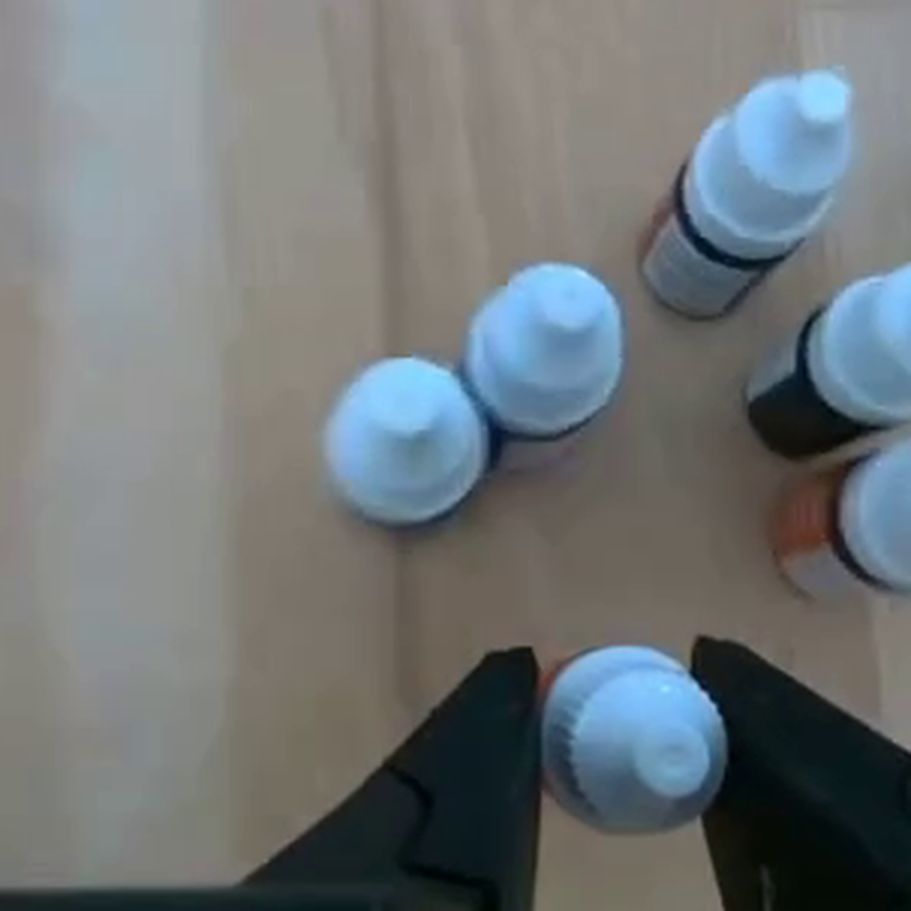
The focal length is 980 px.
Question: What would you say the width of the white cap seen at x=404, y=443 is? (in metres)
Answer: 0.017

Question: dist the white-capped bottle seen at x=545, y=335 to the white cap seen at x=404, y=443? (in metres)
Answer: 0.018

